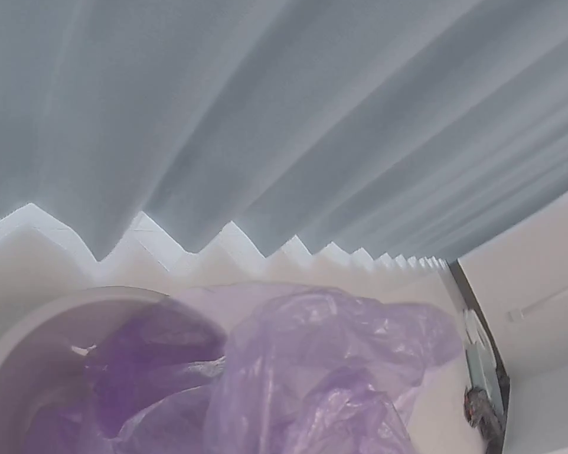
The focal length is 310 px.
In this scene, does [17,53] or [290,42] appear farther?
[290,42]

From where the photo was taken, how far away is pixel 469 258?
6.751 ft

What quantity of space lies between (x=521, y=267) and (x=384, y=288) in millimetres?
1439

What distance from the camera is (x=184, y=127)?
0.290 meters

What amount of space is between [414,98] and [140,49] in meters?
0.407

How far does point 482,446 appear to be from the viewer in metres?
1.138

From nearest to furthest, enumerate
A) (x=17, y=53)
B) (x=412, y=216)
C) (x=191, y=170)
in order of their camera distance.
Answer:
(x=17, y=53)
(x=191, y=170)
(x=412, y=216)

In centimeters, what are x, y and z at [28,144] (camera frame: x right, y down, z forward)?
(-30.0, -11.4, 29.2)

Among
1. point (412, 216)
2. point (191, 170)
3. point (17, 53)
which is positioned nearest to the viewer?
point (17, 53)

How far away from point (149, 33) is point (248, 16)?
0.083 m

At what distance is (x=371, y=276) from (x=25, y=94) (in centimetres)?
106.7

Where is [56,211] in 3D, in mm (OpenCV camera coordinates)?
(-325, -35, 372)

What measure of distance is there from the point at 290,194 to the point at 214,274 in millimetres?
221

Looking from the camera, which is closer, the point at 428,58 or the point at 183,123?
the point at 183,123

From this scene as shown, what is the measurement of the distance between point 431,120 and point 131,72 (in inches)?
16.89

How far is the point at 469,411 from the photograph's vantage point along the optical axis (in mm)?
1139

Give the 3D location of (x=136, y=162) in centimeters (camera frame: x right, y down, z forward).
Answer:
(-15.4, -7.3, 30.4)

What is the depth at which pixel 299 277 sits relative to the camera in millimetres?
792

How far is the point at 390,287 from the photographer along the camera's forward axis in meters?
1.156

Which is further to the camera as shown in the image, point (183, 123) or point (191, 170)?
point (191, 170)

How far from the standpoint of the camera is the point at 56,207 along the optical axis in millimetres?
366

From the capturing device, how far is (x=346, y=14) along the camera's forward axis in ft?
0.863

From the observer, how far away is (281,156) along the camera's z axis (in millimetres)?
353
